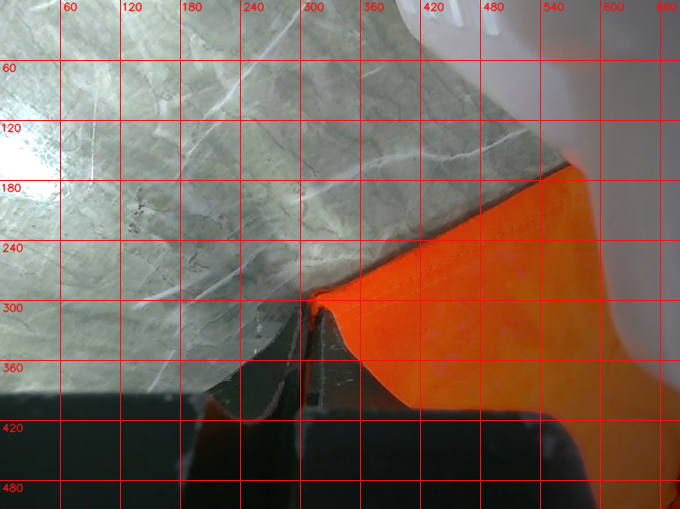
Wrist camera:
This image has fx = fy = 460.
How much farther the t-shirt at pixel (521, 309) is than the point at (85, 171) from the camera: 0.08 meters.
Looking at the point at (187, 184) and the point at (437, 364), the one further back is the point at (437, 364).
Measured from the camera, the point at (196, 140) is 0.12 meters away.
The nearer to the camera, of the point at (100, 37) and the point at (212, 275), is the point at (100, 37).
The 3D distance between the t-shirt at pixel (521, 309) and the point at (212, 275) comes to 0.13 meters.
